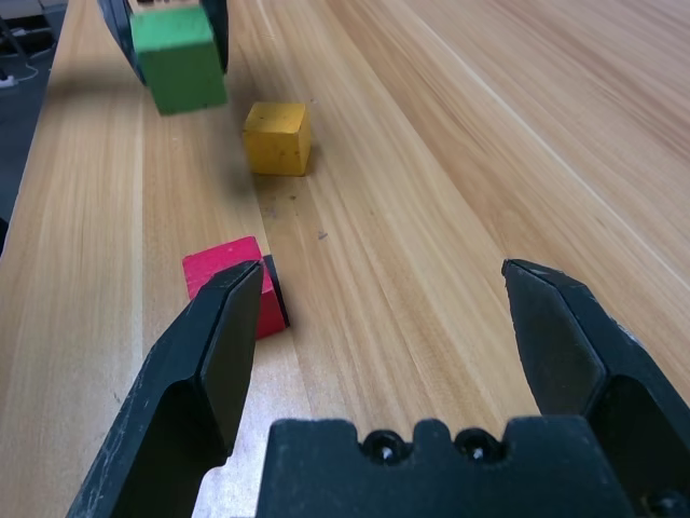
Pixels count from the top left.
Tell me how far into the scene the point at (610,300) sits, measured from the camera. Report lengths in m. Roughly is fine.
0.24 m.
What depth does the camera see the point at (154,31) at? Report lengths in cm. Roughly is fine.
23 cm.
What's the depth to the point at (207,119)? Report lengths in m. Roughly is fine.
0.37 m.
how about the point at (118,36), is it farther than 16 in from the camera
No.
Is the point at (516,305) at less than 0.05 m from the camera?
No.
